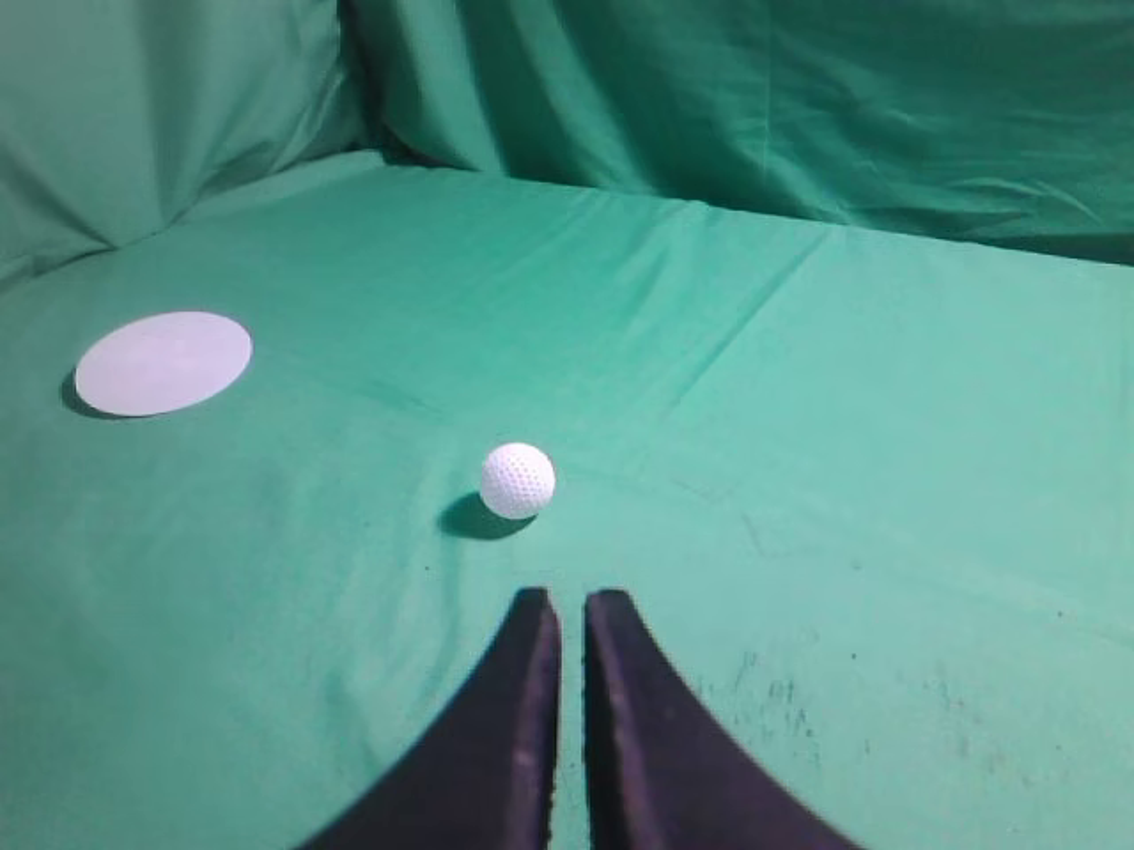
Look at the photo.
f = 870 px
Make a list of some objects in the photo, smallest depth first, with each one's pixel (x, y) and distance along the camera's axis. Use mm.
- white golf ball: [518, 482], 445 mm
- white plate: [169, 362], 643 mm

